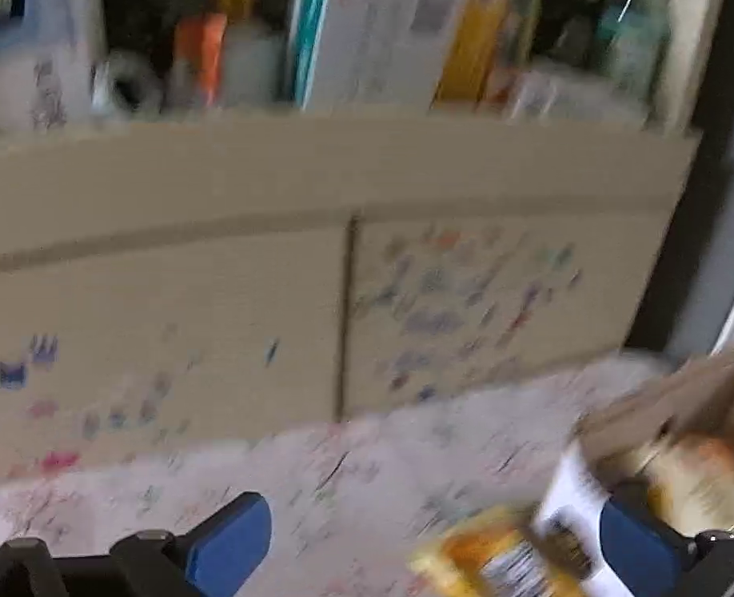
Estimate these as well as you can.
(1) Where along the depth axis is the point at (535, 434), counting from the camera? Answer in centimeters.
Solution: Approx. 39.6 centimeters
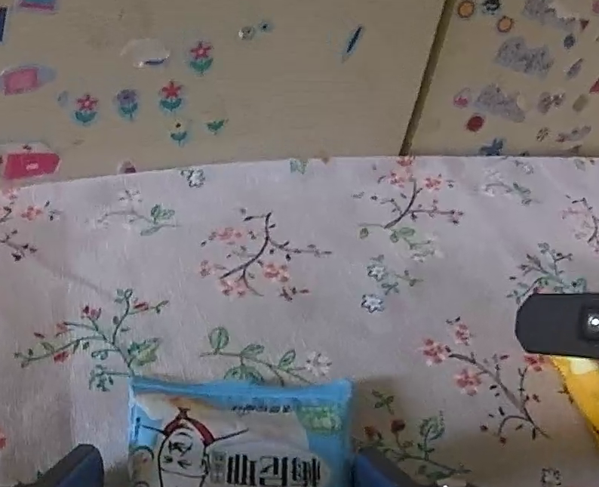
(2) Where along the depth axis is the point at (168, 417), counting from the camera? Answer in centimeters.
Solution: Approx. 12.8 centimeters
